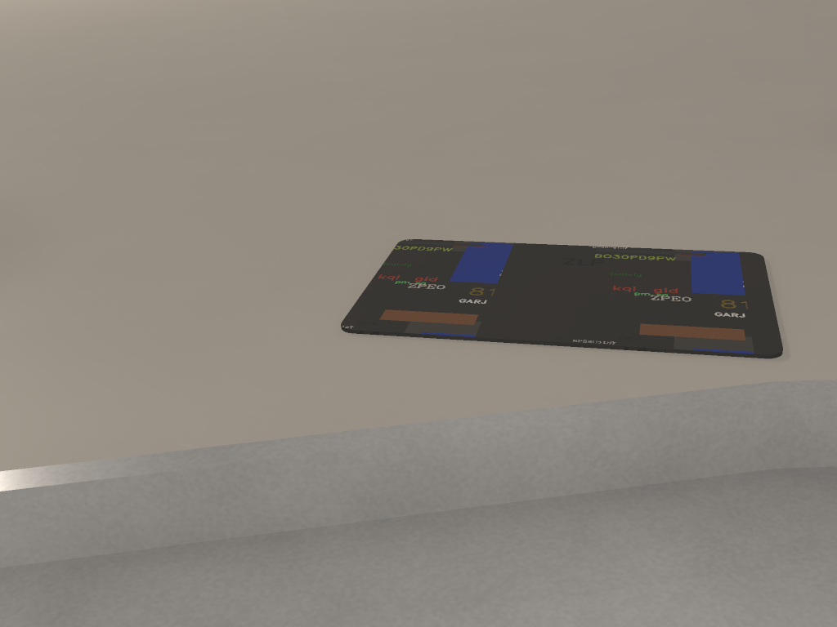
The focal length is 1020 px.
[request] Say the depth of the card near [573, 297]. Give it in inches. Answer in JSON.
[reply] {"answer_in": 8.5}
[request] What is the distance between the camera and the point at [761, 89], in inches? Answer in JSON.
[reply] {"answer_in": 15.6}
[request] what is distance between the card near [573, 297] and the point at [384, 297]
Give it in inches. Answer in JSON.
[reply] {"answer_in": 1.6}
[request] The point at [39, 472] — depth, in inches? Answer in JSON.
[reply] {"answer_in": 5.3}
[request] Which is closest to the camera between the point at [384, 297] and the point at [336, 609]? Answer in JSON.
[reply] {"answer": "point at [336, 609]"}
